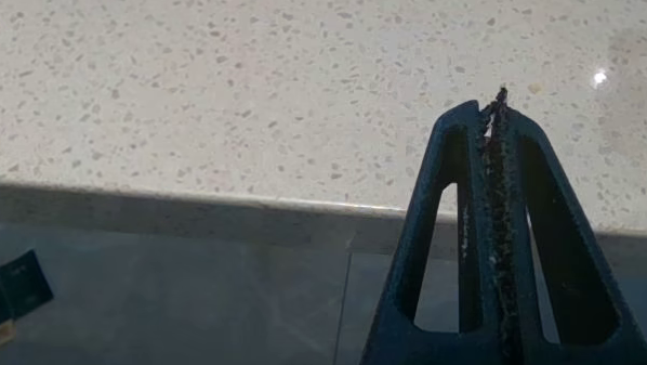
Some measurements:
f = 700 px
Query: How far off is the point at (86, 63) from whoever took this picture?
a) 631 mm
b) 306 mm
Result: b
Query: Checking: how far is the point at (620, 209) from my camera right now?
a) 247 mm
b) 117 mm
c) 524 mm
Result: a
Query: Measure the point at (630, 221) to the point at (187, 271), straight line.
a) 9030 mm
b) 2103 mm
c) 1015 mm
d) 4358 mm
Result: c
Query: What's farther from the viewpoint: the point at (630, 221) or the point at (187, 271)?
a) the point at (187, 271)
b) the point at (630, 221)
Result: a
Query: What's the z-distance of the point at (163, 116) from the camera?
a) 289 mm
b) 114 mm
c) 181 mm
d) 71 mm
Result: a
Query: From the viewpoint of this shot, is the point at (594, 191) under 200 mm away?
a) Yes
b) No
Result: b
